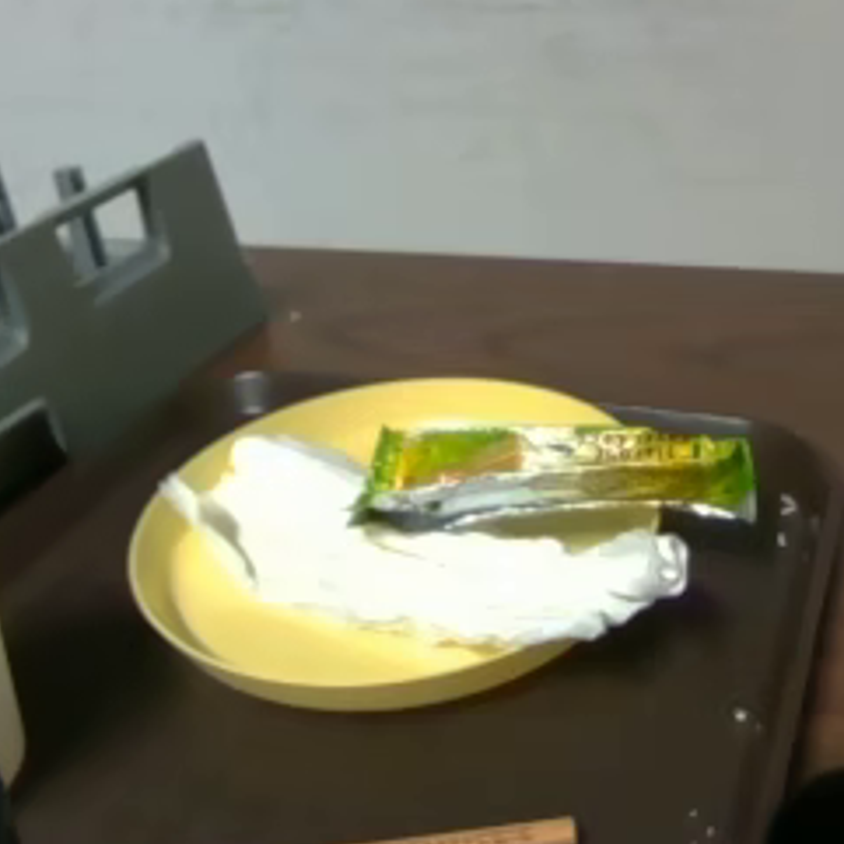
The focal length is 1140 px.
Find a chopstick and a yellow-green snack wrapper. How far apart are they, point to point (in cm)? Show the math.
Chopstick: at (544, 835), depth ≈ 29.6 cm
Yellow-green snack wrapper: at (450, 471), depth ≈ 38.8 cm
Gap in the image plane ≈ 9.8 cm
Depth gap = 38.8 - 29.6 = 9.2 cm
Total distance = sqrt(gap in the image plane^2 + depth gap^2) = sqrt(9.8^2 + 9.2^2) = 13.4 cm
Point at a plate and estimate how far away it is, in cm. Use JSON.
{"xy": [302, 660], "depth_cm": 36.1}
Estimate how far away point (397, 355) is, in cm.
55.5
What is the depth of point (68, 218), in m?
0.48
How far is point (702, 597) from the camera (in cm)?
37.9
